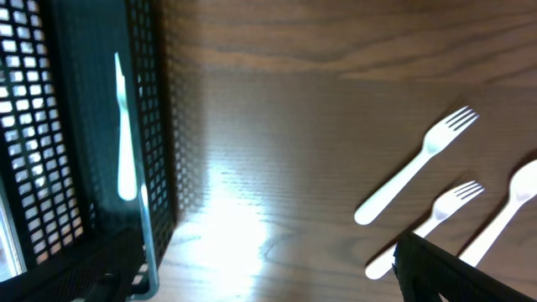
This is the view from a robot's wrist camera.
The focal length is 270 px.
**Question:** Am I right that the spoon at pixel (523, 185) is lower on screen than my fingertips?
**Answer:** No.

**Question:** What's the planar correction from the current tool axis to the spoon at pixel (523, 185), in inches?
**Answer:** It's 10.8 in right and 3.3 in down in the gripper's frame.

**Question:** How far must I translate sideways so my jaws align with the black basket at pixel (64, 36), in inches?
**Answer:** 8.0 in left, roughly.

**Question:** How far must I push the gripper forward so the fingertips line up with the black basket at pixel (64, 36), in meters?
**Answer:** 0.219 m along the approach axis.

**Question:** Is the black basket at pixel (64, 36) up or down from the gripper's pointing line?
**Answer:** The gripper should go up.

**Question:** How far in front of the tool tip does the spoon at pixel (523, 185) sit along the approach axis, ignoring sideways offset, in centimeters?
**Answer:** Around 17.7 cm to go.

